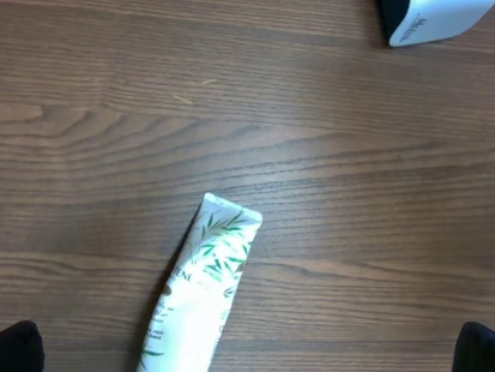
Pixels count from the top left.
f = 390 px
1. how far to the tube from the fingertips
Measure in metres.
0.206 metres
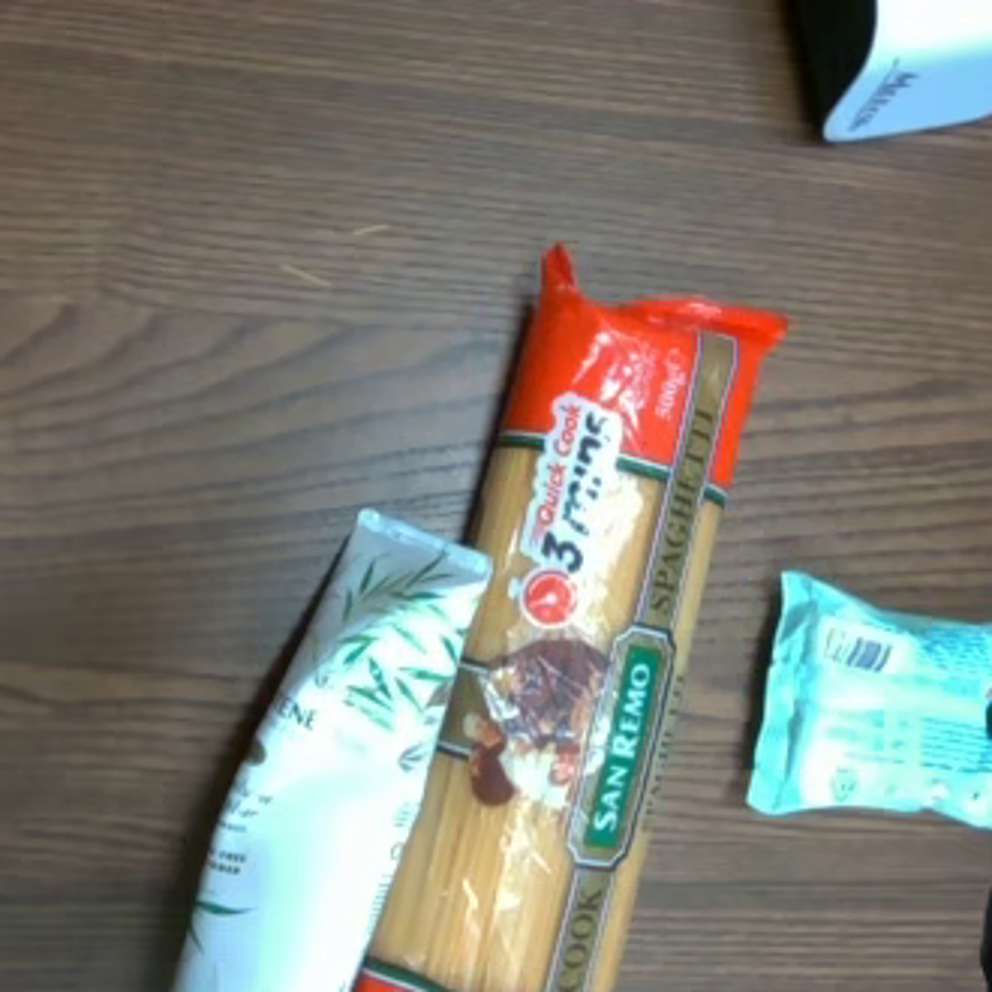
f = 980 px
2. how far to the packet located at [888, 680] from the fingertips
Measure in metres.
0.307 metres
